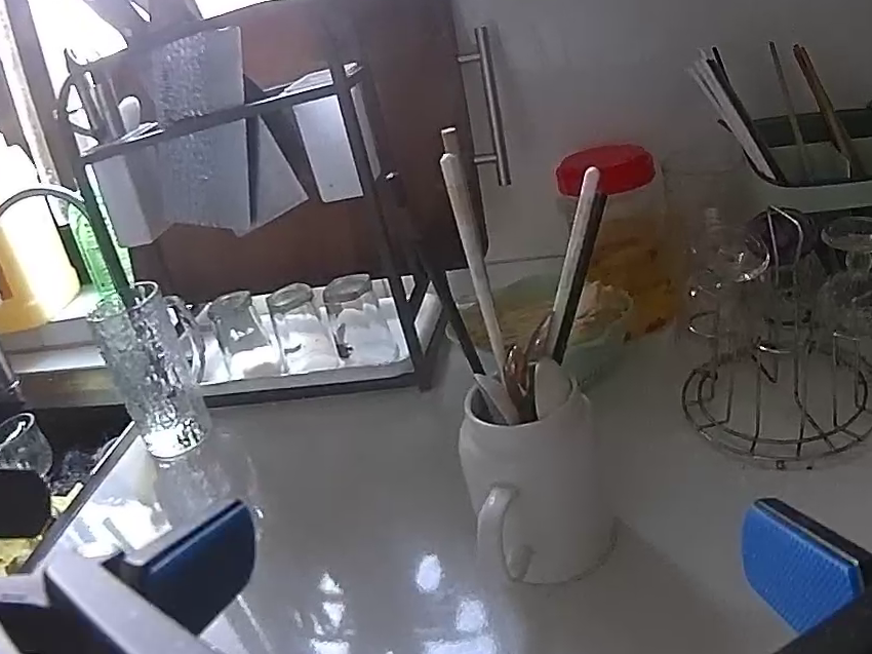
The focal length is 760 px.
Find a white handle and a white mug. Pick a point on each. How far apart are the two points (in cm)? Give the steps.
White handle: at (489, 525), depth ≈ 41.7 cm
White mug: at (541, 506), depth ≈ 43.2 cm
Difference in the image plane ≈ 3.1 cm
Depth difference = 43.2 − 41.7 = 1.5 cm
Distance = √(difference in the image plane² + depth difference²) = √(3.1² + 1.5²) = 3.4 cm
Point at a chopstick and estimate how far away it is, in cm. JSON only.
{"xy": [449, 159], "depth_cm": 38.7}
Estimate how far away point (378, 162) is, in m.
0.652
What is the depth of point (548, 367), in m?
0.437
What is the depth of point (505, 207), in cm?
79.5
